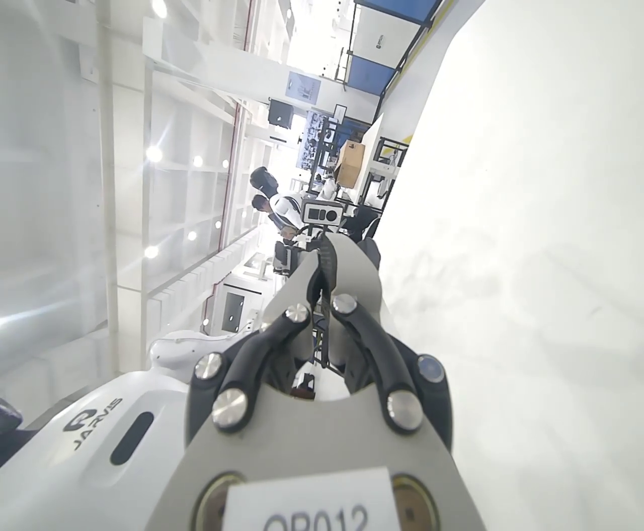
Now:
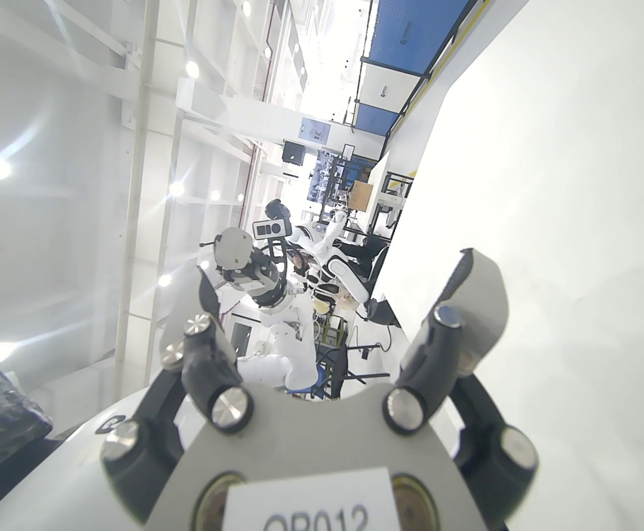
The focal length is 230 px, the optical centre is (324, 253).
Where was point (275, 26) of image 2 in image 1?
out of view
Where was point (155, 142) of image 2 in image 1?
[124, 98]
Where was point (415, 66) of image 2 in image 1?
[415, 12]
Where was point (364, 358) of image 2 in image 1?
hidden
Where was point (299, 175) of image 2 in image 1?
[287, 139]
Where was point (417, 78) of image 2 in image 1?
[417, 27]
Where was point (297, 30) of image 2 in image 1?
out of view
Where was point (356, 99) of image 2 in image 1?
[349, 51]
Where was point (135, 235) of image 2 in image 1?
[113, 205]
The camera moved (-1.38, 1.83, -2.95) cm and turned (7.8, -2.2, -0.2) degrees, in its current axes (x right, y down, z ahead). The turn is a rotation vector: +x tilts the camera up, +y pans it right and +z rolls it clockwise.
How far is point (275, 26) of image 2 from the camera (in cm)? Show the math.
Match in image 1: out of view, so can't triangulate
Estimated depth ≈ 433.9 cm
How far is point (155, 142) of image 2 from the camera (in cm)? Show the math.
Match in image 1: (124, 98)
Lens distortion: too large to triangulate
Estimated depth ≈ 295.1 cm
